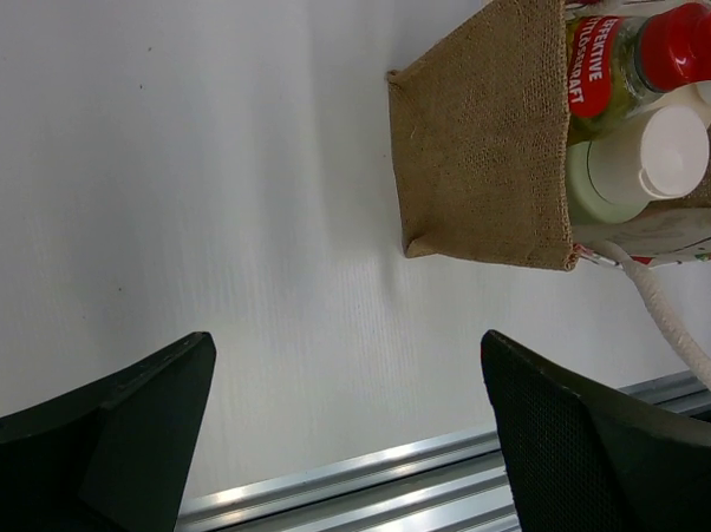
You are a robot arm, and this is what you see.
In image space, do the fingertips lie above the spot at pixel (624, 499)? Yes
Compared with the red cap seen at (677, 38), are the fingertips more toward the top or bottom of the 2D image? Bottom
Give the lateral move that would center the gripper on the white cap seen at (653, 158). 6.1 inches right
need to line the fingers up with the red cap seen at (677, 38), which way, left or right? Right
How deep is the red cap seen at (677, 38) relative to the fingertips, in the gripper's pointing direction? 4.0 inches
